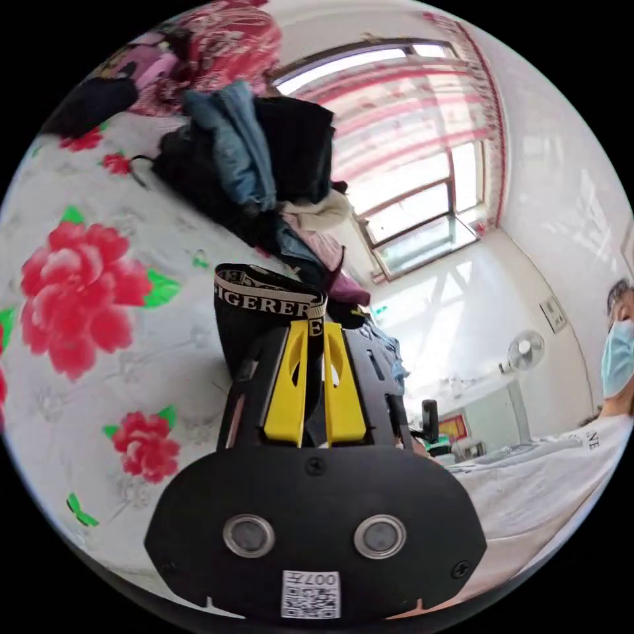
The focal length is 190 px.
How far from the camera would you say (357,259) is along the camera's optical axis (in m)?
3.355

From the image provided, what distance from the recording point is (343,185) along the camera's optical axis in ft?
2.551

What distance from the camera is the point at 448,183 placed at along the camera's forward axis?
2.163m

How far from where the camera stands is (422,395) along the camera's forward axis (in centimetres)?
273.9

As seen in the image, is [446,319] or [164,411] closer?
[164,411]

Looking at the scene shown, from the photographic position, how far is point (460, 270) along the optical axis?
9.099 feet

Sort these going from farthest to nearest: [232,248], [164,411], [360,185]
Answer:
1. [360,185]
2. [232,248]
3. [164,411]

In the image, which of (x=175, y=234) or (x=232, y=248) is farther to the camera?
(x=232, y=248)

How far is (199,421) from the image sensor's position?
260mm

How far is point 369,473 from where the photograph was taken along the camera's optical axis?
4.4 centimetres

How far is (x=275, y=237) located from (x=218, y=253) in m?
0.310

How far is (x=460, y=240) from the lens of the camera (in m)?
2.761

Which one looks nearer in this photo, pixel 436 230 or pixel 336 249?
pixel 336 249

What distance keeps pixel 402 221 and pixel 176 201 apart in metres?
3.651

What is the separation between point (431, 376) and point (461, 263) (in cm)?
217.1

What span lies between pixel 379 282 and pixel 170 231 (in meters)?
3.786

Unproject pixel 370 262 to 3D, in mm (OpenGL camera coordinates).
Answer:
(1025, 1149, -3448)

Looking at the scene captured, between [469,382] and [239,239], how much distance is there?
3485mm

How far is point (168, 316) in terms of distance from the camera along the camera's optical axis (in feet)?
0.944

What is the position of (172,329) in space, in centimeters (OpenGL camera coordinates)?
(-27.6, -1.6, -28.6)

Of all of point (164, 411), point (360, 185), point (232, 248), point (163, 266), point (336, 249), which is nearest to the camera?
point (164, 411)

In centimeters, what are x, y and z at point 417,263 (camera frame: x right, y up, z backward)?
(191.0, 112.4, -320.3)

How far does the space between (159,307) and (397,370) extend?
1.756 m
